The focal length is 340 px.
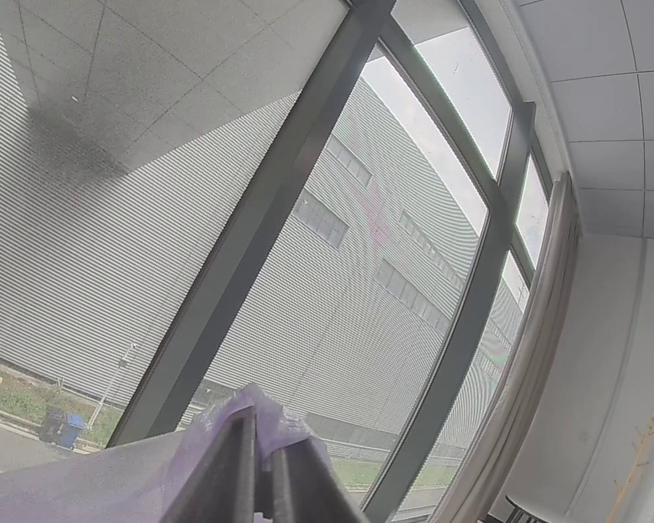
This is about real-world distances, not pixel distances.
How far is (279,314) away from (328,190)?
443 mm

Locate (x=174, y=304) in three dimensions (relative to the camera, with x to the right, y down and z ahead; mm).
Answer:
(-414, 124, 877)

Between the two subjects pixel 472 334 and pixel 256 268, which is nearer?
pixel 256 268

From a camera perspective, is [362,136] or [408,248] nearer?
[362,136]

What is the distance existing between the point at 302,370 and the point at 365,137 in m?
0.874

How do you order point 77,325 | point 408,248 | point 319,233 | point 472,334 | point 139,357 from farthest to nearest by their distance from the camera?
point 472,334 → point 408,248 → point 319,233 → point 139,357 → point 77,325

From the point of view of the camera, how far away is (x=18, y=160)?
0.559 m

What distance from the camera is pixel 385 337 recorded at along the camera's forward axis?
146.8cm

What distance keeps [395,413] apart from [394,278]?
694 millimetres

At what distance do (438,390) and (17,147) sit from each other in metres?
1.973

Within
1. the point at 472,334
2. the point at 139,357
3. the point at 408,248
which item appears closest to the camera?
the point at 139,357

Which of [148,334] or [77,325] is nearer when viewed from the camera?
[77,325]

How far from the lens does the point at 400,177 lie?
4.581 feet

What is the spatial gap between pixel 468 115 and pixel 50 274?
1.986m

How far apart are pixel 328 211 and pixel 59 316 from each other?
2.876 feet

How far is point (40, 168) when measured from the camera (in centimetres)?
59.6

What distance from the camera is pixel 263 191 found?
2.974 ft

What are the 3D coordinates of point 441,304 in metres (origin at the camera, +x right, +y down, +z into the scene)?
(0.583, 0.219, 1.737)

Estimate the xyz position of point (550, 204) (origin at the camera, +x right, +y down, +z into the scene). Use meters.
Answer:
(1.843, -0.428, 2.602)

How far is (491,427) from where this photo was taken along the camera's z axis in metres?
2.097

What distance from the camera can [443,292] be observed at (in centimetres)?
173.2

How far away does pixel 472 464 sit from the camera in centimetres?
201.2

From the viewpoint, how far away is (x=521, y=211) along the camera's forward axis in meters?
2.300
